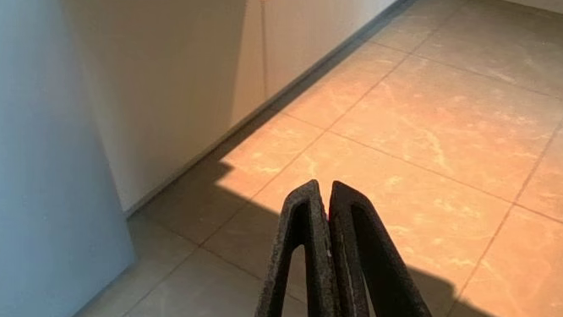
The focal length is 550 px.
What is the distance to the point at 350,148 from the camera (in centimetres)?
171.8

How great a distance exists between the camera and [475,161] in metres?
1.67

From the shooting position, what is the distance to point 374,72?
205.4 cm

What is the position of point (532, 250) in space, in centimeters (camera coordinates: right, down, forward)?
(64.4, 23.6, 138.4)

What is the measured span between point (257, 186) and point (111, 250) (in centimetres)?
48.5

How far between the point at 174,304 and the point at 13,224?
1.403ft

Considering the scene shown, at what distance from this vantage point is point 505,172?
1621 millimetres

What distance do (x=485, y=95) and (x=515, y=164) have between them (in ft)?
1.20

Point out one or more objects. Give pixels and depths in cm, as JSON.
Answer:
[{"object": "beige floor tiles", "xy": [456, 123], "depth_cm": 181.2}]

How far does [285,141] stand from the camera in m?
1.75

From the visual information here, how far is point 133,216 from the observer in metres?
1.49

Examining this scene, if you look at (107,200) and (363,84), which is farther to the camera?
(363,84)

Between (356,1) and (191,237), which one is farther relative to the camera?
(356,1)

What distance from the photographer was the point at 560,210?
4.905ft

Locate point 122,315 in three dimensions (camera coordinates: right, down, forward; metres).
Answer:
(-0.372, 0.367, 1.249)

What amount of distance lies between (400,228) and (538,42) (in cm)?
120.6

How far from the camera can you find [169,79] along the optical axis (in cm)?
134.6
